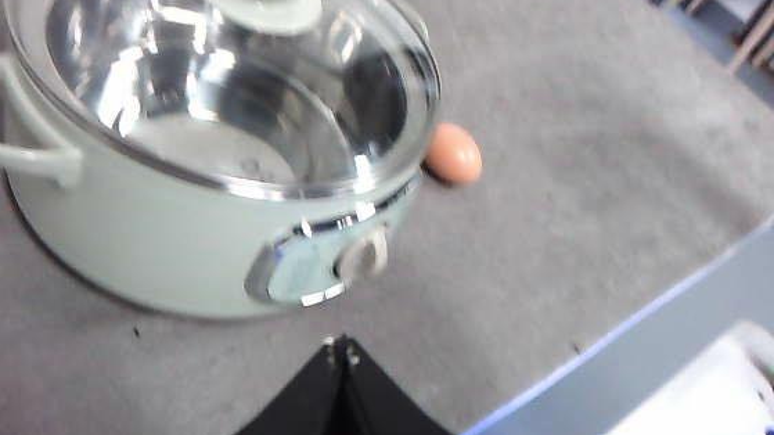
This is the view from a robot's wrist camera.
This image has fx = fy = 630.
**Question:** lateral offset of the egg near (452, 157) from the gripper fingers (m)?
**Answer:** 0.09 right

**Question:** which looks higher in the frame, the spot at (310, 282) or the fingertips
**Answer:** the spot at (310, 282)

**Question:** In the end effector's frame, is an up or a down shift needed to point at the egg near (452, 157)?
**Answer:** down

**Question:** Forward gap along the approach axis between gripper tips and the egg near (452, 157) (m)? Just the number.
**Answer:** 0.41

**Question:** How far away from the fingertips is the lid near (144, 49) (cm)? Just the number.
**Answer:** 34

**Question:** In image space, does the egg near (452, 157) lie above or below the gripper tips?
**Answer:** above

